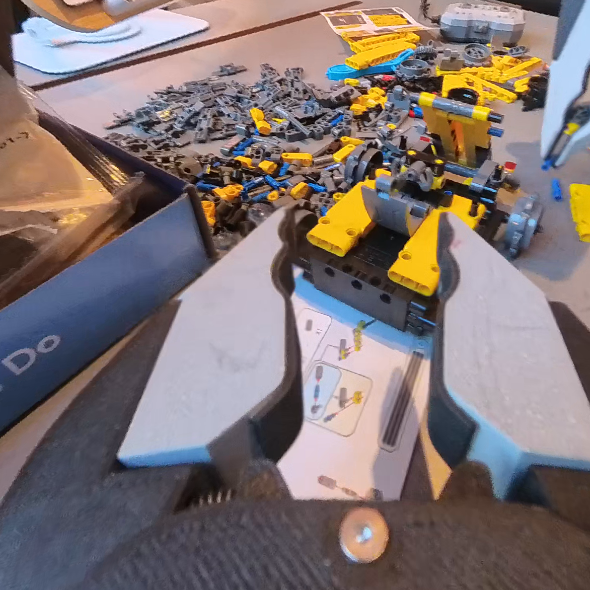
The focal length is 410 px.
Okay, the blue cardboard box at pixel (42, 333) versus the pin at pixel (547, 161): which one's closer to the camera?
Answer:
blue cardboard box
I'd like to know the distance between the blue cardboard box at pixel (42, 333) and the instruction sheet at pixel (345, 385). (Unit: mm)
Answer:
130
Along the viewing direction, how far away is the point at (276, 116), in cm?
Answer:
36.5
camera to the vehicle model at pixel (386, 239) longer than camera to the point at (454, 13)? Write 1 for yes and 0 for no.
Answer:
0
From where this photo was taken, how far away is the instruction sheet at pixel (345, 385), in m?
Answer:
0.194
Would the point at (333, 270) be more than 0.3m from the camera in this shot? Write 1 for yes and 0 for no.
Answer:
0
